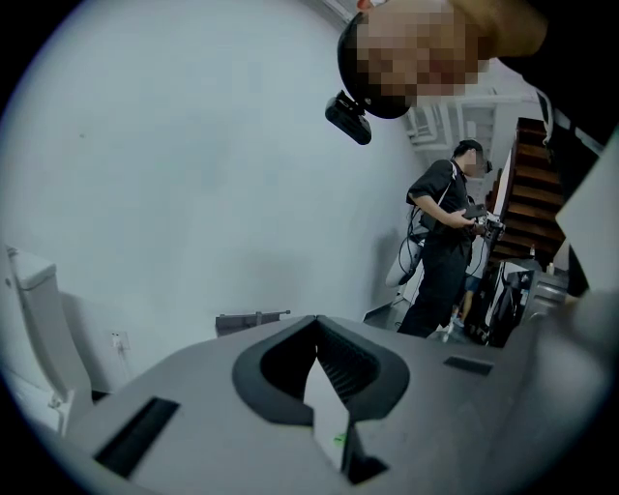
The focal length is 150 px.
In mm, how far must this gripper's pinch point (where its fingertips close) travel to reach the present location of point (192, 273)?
495

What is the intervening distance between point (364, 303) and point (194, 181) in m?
1.40

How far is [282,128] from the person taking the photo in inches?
19.75

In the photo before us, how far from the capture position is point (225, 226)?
0.45 metres

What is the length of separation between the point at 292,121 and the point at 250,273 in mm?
669

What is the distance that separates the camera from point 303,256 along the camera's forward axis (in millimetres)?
689

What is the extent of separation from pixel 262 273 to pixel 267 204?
274 mm

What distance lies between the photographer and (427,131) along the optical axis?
131.2 cm

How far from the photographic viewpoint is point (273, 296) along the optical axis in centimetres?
61.8

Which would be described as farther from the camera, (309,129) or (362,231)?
(362,231)

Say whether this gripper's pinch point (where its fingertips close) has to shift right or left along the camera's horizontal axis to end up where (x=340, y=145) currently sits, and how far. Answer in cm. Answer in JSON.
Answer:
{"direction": "right", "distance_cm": 15.8}

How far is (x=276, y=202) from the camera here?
0.56 m

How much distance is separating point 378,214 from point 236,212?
3.461ft

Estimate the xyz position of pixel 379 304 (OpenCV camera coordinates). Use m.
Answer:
(0.780, 0.664, 1.525)

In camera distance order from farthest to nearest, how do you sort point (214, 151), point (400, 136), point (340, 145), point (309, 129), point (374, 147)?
point (400, 136) → point (374, 147) → point (340, 145) → point (309, 129) → point (214, 151)

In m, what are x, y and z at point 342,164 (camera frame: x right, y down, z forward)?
(0.178, -0.468, 0.761)

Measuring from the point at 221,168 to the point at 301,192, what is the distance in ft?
1.10

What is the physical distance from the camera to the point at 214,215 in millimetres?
421

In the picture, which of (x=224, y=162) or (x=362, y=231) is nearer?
(x=224, y=162)

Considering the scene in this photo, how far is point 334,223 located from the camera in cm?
78.8

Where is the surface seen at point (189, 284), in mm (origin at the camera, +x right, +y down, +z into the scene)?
(-408, 128, 394)

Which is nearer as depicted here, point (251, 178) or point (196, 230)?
point (196, 230)

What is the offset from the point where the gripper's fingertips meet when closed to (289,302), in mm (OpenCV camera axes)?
(-115, 219, 573)

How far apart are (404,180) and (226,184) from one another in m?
1.83

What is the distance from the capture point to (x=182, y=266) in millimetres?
376

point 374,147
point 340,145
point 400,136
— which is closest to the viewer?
point 340,145

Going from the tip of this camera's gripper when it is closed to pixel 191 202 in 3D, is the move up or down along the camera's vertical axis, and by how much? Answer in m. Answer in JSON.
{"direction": "up", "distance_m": 0.190}
